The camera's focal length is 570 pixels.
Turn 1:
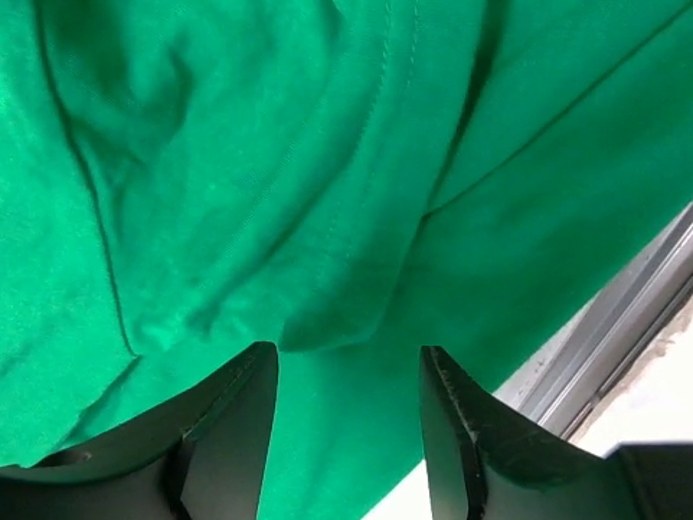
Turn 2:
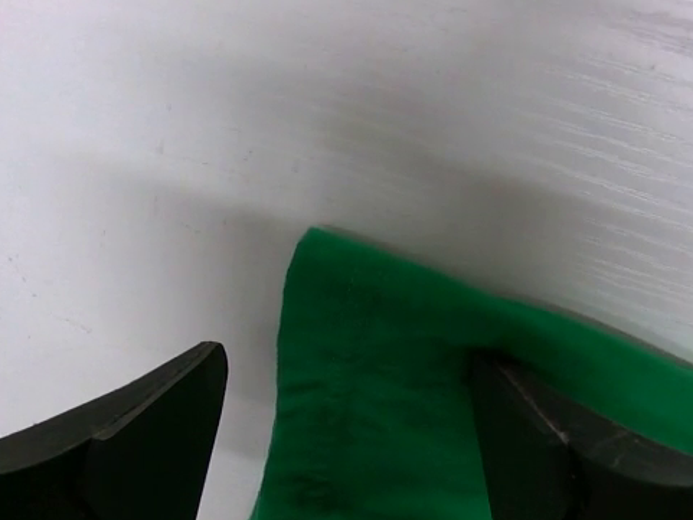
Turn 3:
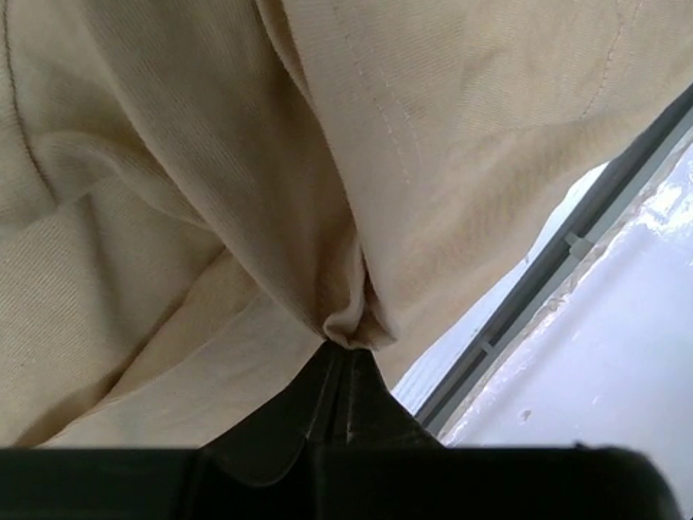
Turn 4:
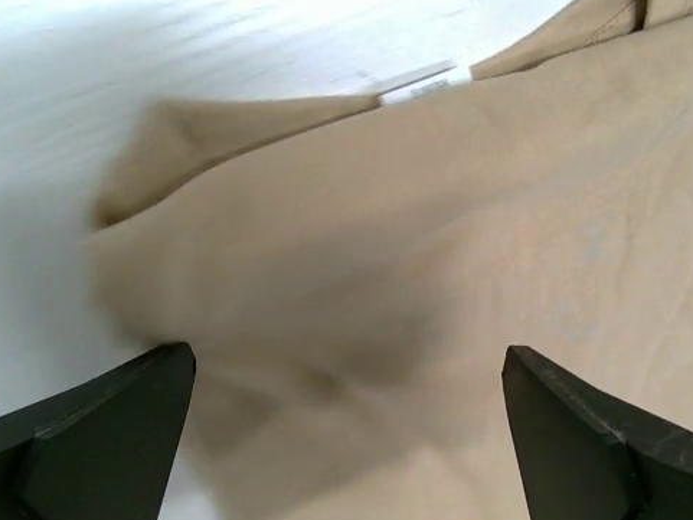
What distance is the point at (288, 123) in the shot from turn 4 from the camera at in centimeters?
From the lens, the point at (288, 123) in the shot from turn 4 is about 16.4 cm away.
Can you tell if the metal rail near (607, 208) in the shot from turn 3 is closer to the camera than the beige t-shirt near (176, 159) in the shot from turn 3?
no
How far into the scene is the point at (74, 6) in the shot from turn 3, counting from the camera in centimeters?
The point at (74, 6) in the shot from turn 3 lies at roughly 9.1 cm from the camera.
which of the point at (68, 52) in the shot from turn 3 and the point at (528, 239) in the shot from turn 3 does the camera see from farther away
Of the point at (68, 52) in the shot from turn 3 and the point at (528, 239) in the shot from turn 3, the more remote from the camera is the point at (528, 239) in the shot from turn 3.
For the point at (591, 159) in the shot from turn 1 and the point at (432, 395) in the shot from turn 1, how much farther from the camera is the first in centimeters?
How much farther the point at (591, 159) in the shot from turn 1 is than the point at (432, 395) in the shot from turn 1 from the camera: 2.5 cm.
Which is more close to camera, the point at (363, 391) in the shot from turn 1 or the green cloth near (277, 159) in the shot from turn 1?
From the camera's viewpoint, the closer of the point at (363, 391) in the shot from turn 1 and the green cloth near (277, 159) in the shot from turn 1 is the green cloth near (277, 159) in the shot from turn 1.
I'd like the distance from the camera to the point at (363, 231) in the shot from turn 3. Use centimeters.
Seen from the camera, the point at (363, 231) in the shot from turn 3 lies at a depth of 13.0 cm.
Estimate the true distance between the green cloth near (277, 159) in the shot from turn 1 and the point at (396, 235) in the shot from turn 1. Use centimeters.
Taking depth into account, the green cloth near (277, 159) in the shot from turn 1 and the point at (396, 235) in the shot from turn 1 are 3.8 cm apart.
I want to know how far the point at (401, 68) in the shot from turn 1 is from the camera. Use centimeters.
The distance between the lens and the point at (401, 68) in the shot from turn 1 is 13.1 cm.
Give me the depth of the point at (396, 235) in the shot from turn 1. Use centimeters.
From where the picture was taken, the point at (396, 235) in the shot from turn 1 is about 15.5 cm away.
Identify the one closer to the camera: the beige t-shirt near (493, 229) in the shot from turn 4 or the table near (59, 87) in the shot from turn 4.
Weighing the beige t-shirt near (493, 229) in the shot from turn 4 against the table near (59, 87) in the shot from turn 4 for camera distance, the nearer is the table.
